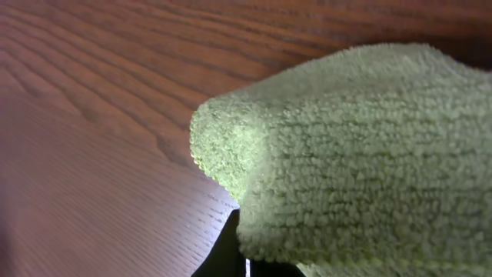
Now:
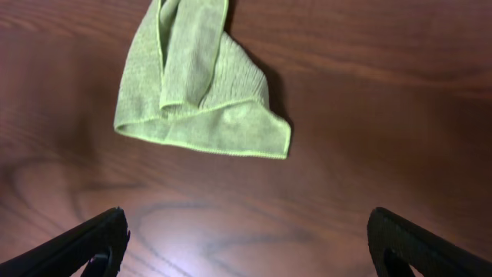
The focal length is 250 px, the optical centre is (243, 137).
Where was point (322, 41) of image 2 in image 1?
out of view
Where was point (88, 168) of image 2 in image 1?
out of view
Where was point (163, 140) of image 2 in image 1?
out of view
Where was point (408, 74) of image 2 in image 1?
out of view
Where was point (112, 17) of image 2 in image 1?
[68, 59]
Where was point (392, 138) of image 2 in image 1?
out of view
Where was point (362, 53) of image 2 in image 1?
out of view
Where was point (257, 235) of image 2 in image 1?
out of view
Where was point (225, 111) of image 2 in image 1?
out of view
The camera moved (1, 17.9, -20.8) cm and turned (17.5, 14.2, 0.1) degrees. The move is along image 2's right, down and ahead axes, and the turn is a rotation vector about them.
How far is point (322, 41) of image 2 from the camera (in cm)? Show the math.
In image 1: out of view, so can't triangulate
Estimated depth ≈ 30.2 cm
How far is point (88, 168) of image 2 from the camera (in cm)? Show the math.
In image 1: out of view, so can't triangulate
Estimated depth ≈ 31.8 cm
